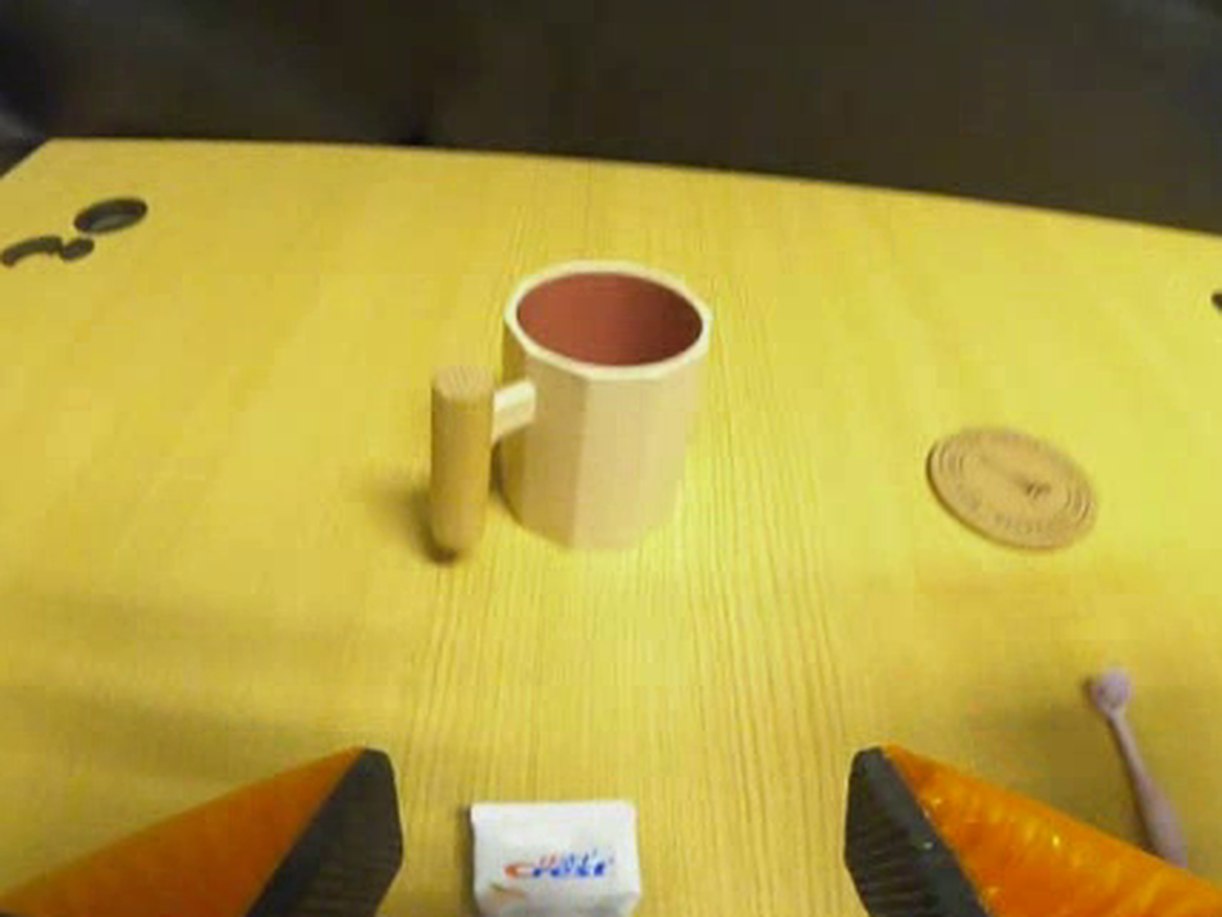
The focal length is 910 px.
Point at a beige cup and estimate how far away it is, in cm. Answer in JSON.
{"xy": [606, 332], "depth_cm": 37.0}
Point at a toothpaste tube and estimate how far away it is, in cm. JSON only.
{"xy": [558, 852], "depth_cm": 23.7}
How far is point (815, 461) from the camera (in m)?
0.426
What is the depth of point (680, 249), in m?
0.576
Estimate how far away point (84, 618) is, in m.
0.295
